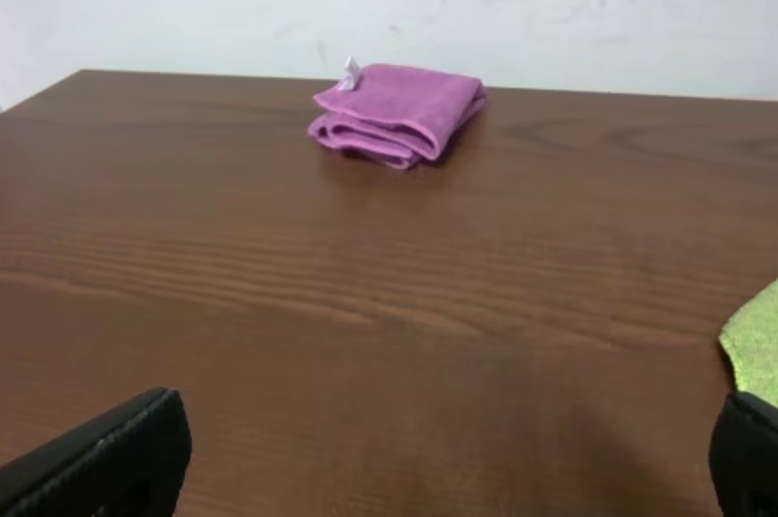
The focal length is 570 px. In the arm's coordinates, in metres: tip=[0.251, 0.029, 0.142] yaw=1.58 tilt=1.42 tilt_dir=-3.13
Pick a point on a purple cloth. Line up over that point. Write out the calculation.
Purple cloth: at (393, 120)
Where the gripper would land: below the image
Offset right in the image ≈ -0.042 m
Offset up in the image ≈ 0.355 m
Image right, in the arm's axes = (cos(yaw), sin(yaw)) = (cos(1.58), sin(1.58)) = (-0.009, 1.000)
Image up, in the arm's axes = (-sin(yaw), cos(yaw)) = (-1.000, -0.009)
Move = offset right × image right + offset up × image up = -0.042 × (-0.009, 1.000) + 0.355 × (-1.000, -0.009) = (-0.355, -0.045) m
Goal = tip + move = (0.251, 0.029) + (-0.355, -0.045) = (-0.104, -0.016) m
Distance to move = √((-0.355)² + (-0.045)²) = 0.358 m
Already lined up (within 0.02 m)? 0.358 ≥ 0.02, so no
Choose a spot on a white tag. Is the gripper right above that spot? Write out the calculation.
White tag: at (349, 81)
Where the gripper would land: below the image
Offset right in the image ≈ -0.085 m
Offset up in the image ≈ 0.422 m
Image right, in the arm's axes = (cos(yaw), sin(yaw)) = (cos(1.58), sin(1.58)) = (-0.009, 1.000)
Image up, in the arm's axes = (-sin(yaw), cos(yaw)) = (-1.000, -0.009)
Move = offset right × image right + offset up × image up = -0.085 × (-0.009, 1.000) + 0.422 × (-1.000, -0.009) = (-0.421, -0.089) m
Goal = tip + move = (0.251, 0.029) + (-0.421, -0.089) = (-0.170, -0.060) m
Distance to move = √((-0.421)² + (-0.089)²) = 0.430 m
Lined up (within 0.02 m)? 0.430 ≥ 0.02, so no
